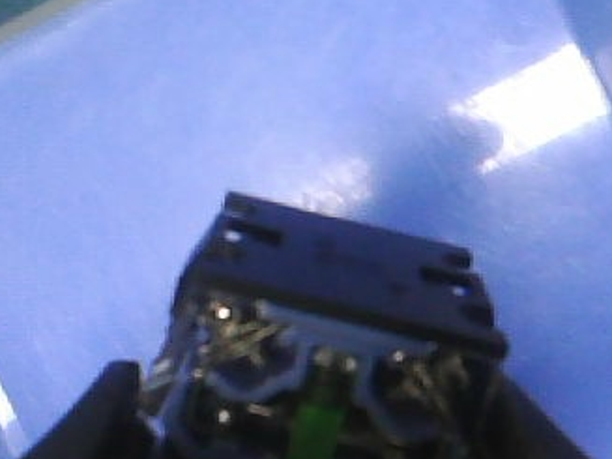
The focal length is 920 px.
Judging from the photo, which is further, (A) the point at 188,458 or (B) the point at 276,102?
(B) the point at 276,102

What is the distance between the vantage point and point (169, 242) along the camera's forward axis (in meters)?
0.285

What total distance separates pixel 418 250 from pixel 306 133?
0.150 m

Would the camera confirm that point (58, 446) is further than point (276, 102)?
No

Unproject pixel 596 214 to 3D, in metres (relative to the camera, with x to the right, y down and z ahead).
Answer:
(0.083, -0.004, 0.263)

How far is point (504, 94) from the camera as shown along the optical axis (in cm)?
26.4

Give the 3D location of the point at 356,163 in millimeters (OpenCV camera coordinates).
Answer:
(15, -20, 273)

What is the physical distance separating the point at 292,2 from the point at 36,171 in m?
0.096

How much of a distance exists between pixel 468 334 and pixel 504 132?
0.168 meters

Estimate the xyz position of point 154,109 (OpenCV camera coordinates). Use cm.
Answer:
(-4.7, -3.7, 28.2)

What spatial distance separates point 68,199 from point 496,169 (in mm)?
132

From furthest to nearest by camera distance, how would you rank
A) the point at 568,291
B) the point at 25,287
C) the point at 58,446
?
the point at 25,287 → the point at 568,291 → the point at 58,446

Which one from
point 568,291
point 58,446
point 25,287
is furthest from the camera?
point 25,287

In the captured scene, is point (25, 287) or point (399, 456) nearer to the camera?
point (399, 456)

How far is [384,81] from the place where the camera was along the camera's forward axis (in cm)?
27.0

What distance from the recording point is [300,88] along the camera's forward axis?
0.274m

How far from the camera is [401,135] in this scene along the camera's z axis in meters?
0.270

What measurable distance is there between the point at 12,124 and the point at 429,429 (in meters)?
0.220

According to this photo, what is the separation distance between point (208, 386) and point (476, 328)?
0.105ft

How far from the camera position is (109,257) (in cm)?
28.8

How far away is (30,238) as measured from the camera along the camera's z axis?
0.291 metres

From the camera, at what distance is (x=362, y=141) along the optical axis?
272mm

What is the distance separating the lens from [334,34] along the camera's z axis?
0.888ft
